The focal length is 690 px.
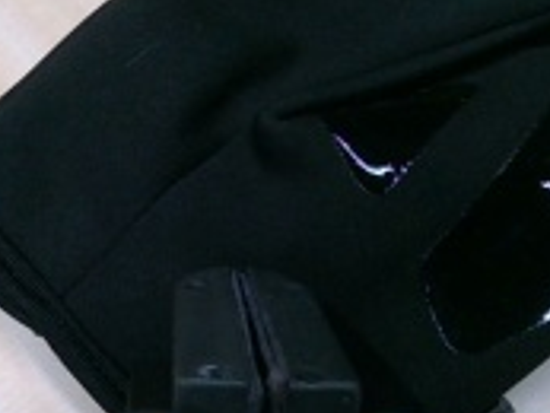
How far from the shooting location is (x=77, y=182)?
0.109m

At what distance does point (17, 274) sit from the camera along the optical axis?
0.323 ft

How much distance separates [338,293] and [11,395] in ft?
0.190

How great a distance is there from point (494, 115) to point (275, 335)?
0.055 m

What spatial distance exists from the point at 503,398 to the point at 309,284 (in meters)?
0.030

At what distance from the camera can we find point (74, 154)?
4.35 inches

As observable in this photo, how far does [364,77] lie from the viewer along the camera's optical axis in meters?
0.119

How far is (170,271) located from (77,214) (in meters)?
0.018

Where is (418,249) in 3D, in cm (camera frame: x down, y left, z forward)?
(0.6, -2.0, 10.3)

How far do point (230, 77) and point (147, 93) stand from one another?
1.4 cm

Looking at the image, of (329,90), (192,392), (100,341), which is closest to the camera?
(192,392)

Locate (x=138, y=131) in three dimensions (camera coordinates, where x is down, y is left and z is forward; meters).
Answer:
(-0.012, 0.023, 0.113)

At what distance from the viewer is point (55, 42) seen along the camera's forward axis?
0.131 m

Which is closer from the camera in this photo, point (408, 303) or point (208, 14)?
point (408, 303)

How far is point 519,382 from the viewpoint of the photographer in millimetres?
96

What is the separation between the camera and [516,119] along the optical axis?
0.113 meters

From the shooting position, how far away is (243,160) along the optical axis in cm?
11.4

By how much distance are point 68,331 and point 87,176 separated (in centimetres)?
2.7

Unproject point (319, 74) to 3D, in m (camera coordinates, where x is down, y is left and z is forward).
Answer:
(-0.022, -0.007, 0.121)

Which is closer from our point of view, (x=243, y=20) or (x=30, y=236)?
(x=30, y=236)

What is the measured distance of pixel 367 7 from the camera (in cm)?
12.8

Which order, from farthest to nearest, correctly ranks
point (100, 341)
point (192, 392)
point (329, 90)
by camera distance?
point (329, 90)
point (100, 341)
point (192, 392)

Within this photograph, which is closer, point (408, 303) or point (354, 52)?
point (408, 303)
